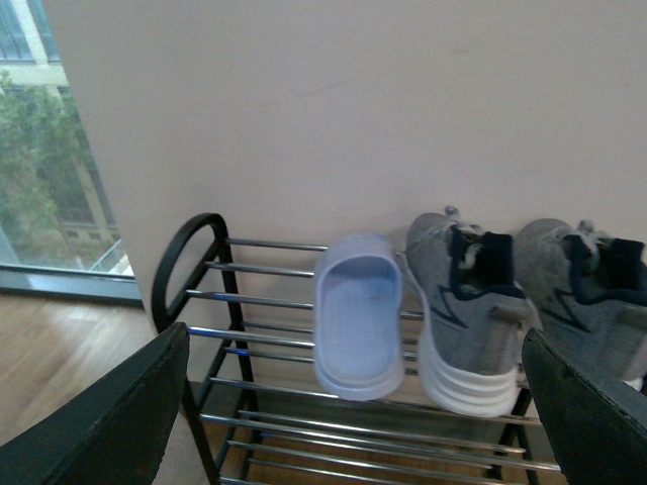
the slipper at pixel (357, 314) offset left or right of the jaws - Right by 2.7 centimeters
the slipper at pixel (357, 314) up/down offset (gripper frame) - Down by 20.5 centimeters
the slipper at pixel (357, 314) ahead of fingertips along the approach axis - 25.8 centimeters
